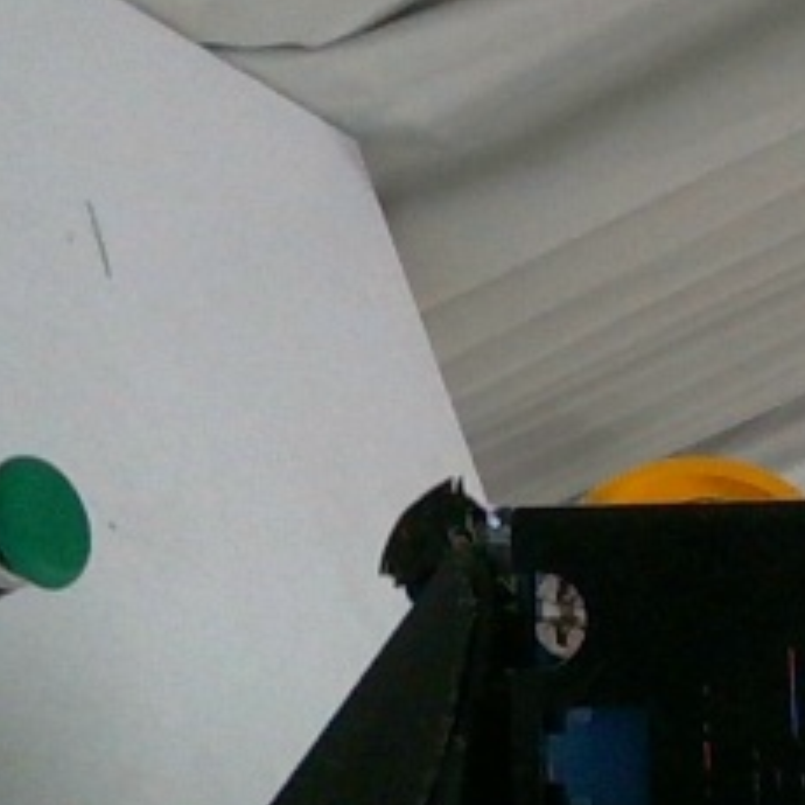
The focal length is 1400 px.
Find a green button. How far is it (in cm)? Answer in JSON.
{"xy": [33, 509], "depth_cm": 37.8}
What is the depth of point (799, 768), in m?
0.084
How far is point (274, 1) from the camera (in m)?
0.755
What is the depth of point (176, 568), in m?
0.565
